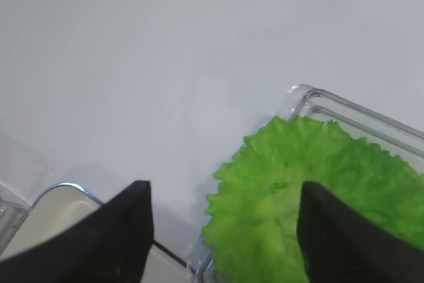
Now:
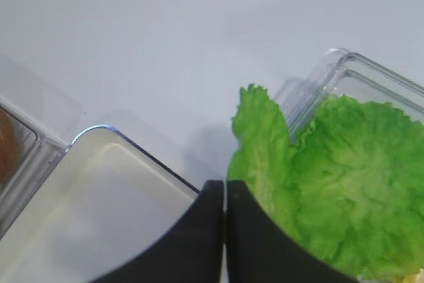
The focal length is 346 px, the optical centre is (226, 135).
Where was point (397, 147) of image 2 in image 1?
[379, 187]
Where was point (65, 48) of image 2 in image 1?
[30, 102]
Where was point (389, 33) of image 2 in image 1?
[361, 62]
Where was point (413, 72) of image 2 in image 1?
[391, 101]
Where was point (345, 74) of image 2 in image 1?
[313, 110]
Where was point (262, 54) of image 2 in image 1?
[232, 93]
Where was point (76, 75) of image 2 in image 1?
[42, 130]
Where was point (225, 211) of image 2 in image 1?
on the gripper
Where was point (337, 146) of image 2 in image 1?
hidden
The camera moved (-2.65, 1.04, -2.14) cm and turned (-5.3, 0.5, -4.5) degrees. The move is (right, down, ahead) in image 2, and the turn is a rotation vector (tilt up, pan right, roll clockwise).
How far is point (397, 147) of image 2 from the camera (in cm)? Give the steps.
Match in image 1: (379, 187)
Lens distortion: small
Corrected for the turn = (379, 187) rotated by (5.3, -0.5, 4.5) degrees = (371, 166)
Shift in x = 371 − 397 = -26 px
Pixels from centre = 371 − 226 = 145 px
Depth = (focal length × move right − pixels from centre × move ahead) / shift = (346 × (-2.65) − 145 × (-2.14)) / (-26) = (-916.9 − (-310.3)) / (-26) = -606.6 / (-26) = 23.3 cm
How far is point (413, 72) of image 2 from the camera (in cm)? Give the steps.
Match in image 1: (391, 101)
Lens distortion: small
Corrected for the turn = (391, 101) rotated by (5.3, -0.5, 4.5) degrees = (393, 82)
Shift in x = 393 − 413 = -20 px
Pixels from centre = 393 − 226 = 167 px
Depth = (focal length × move right − pixels from centre × move ahead) / shift = (346 × (-2.65) − 167 × (-2.14)) / (-20) = (-916.9 − (-357.38)) / (-20) = -559.52 / (-20) = 28.0 cm
